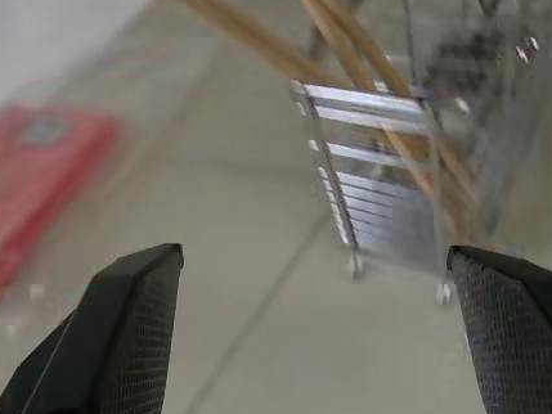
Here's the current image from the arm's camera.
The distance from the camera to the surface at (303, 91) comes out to 0.205 meters.
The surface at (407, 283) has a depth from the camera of 0.291 meters.
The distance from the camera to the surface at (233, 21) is 0.195 meters.
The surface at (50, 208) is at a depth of 0.417 meters.
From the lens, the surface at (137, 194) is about 0.415 meters away.
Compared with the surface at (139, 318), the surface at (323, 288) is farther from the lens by 0.235 meters.
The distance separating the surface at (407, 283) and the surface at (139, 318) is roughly 0.239 meters.
